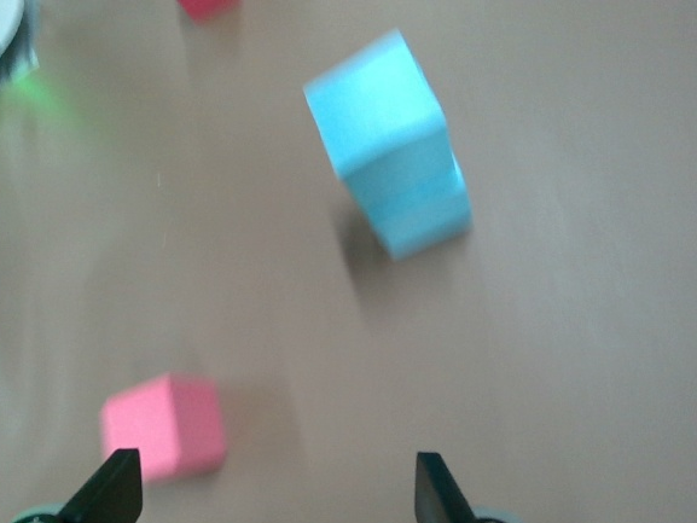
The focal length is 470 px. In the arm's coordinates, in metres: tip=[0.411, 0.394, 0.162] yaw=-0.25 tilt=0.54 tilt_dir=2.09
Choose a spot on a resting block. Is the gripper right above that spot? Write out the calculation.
Resting block: at (378, 117)
Going straight down, the gripper lands at: (394, 439)
Error right in the picture ≈ 0.029 m (as if seen from straight overhead; perspective puts the point's pixel left of the landing spot)
Error up in the picture ≈ 0.164 m
Picture right, in the arm's axes = (cos(yaw), sin(yaw)) = (cos(-0.25), sin(-0.25)) = (0.969, -0.247)
Picture up, in the arm's axes = (-sin(yaw), cos(yaw)) = (0.247, 0.969)
Move = error right * picture right + error up * picture up = 0.029 * (0.969, -0.247) + 0.164 * (0.247, 0.969) = (0.069, 0.152) m
Goal = tip + move = (0.411, 0.394) + (0.069, 0.152) = (0.480, 0.546) m
Distance to move = sqrt(0.069^2 + 0.152^2) = 0.167 m
Lined up (within 0.02 m)? 0.167 >= 0.02, so no
